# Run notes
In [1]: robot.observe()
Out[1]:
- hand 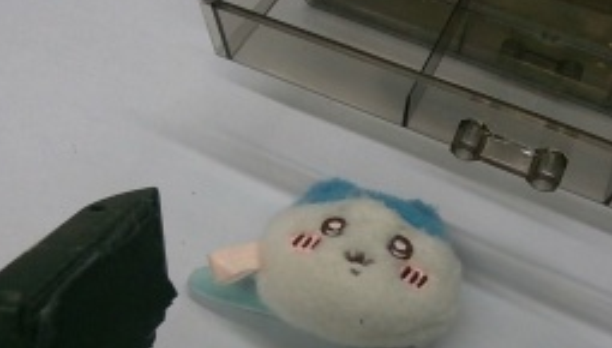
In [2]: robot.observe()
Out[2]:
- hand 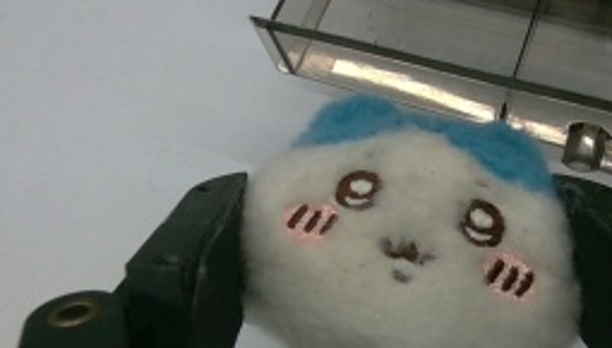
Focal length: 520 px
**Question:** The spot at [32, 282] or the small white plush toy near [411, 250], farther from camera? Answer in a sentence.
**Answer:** Between the spot at [32, 282] and the small white plush toy near [411, 250], the object deeper in the scene is the spot at [32, 282].

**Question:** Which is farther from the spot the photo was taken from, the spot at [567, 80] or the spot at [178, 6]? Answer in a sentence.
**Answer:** When the spot at [567, 80] and the spot at [178, 6] are compared by camera distance, the farther is the spot at [178, 6].

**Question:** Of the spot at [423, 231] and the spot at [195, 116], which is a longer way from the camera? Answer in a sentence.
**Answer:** Between the spot at [195, 116] and the spot at [423, 231], the one that lies farther from the camera is the spot at [195, 116].

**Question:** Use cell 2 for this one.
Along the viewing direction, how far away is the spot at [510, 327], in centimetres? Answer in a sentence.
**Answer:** Looking through the camera, the spot at [510, 327] is about 6.8 cm away.

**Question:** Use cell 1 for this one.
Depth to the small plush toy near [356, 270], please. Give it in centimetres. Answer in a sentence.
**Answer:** Relative to the camera, the small plush toy near [356, 270] sits at a depth of 15.0 cm.

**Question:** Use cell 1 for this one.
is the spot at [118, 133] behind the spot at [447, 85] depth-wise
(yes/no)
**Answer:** Yes

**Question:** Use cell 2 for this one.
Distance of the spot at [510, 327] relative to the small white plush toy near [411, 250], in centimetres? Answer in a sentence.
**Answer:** The small white plush toy near [411, 250] and the spot at [510, 327] are 1.7 cm apart.

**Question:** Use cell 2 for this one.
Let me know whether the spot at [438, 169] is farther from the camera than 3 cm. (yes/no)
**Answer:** Yes

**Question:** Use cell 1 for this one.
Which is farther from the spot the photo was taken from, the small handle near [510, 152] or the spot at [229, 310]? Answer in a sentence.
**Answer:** Seen from the camera, of the small handle near [510, 152] and the spot at [229, 310] the further one is the spot at [229, 310].

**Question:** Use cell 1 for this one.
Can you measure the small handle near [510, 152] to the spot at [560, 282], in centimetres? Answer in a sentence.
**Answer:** Measured in 3D, the distance from the small handle near [510, 152] to the spot at [560, 282] is 6.0 cm.

